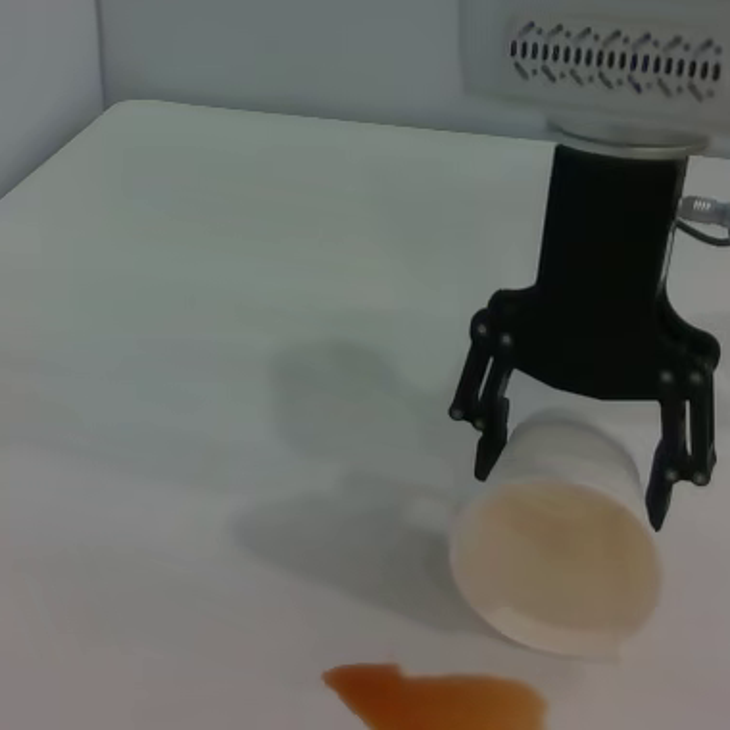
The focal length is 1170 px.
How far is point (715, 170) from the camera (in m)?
0.851
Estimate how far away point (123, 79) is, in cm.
95.4
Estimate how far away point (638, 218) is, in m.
0.388
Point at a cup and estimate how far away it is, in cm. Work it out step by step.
Pixel: (556, 565)
Edge pixels: (507, 635), (629, 453)
Apparent span = √((629 − 507)² + (635 − 453)²) = 219 px
Real span ≈ 7.9 cm
Distance = focal length × real span / apparent span = 1170 × 7.9 / 219 = 42.2 cm
